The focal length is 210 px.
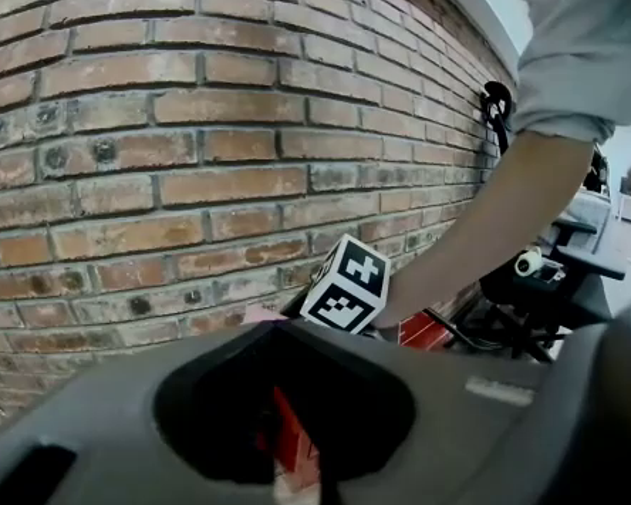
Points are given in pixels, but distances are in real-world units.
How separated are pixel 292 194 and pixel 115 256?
297mm

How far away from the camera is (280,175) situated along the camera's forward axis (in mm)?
325

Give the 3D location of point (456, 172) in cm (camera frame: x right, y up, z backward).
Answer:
(48.0, 24.3, -64.6)

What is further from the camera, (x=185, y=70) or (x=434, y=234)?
(x=434, y=234)

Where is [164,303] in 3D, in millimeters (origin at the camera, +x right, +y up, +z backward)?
(-237, -91, -289)

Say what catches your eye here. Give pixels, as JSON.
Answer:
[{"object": "box", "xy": [294, 434]}]

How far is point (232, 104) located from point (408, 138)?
1.365ft

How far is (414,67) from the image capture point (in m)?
0.41

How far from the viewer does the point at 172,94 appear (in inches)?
7.64

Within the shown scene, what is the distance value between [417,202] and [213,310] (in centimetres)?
54.5

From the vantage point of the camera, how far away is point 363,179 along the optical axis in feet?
1.39

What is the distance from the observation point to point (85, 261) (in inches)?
7.87

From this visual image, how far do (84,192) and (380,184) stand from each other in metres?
0.53

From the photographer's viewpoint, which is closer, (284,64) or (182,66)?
(182,66)

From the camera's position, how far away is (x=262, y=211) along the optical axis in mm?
329

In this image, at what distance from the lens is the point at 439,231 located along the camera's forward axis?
67.4 cm

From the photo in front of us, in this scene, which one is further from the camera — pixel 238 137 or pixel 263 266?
pixel 263 266

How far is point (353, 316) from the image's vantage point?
224 millimetres
